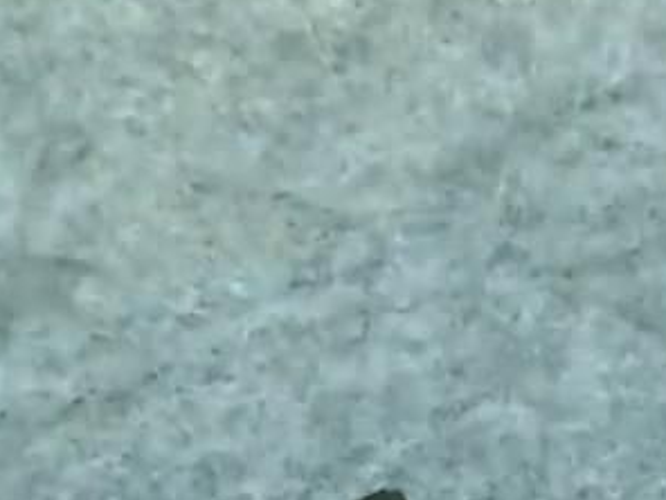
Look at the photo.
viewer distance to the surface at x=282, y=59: 13.7 centimeters.
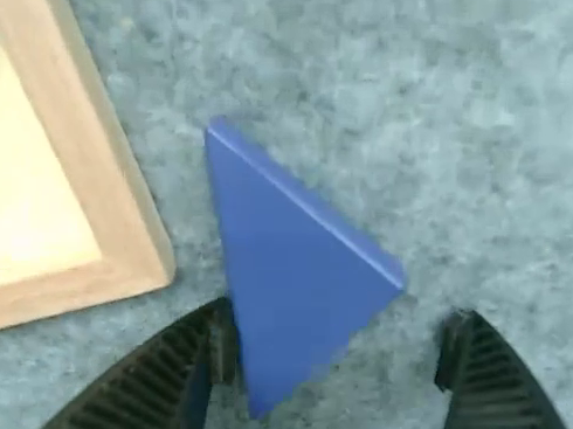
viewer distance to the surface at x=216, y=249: 11.2 centimeters.
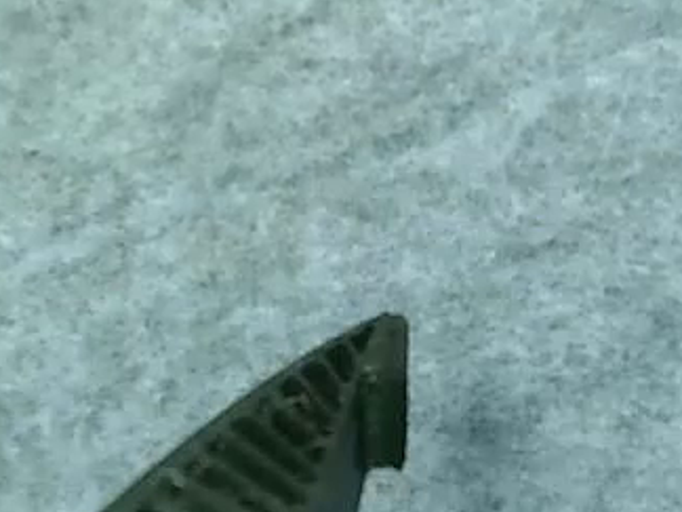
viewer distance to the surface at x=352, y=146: 13.5 centimeters.
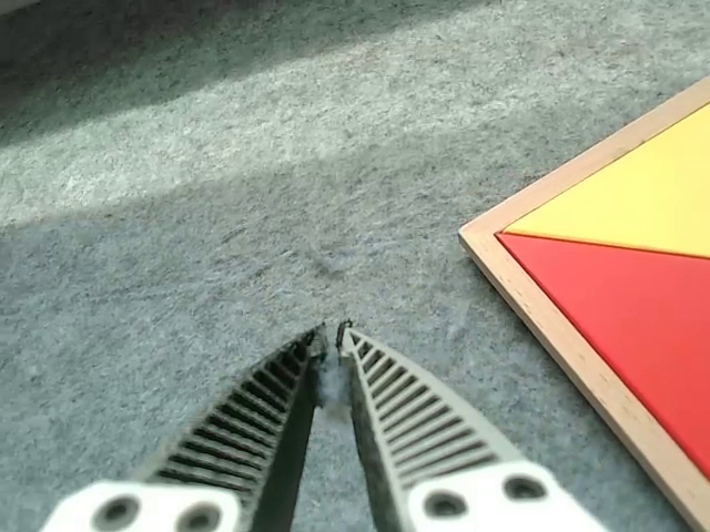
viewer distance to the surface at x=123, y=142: 28.4 centimeters.
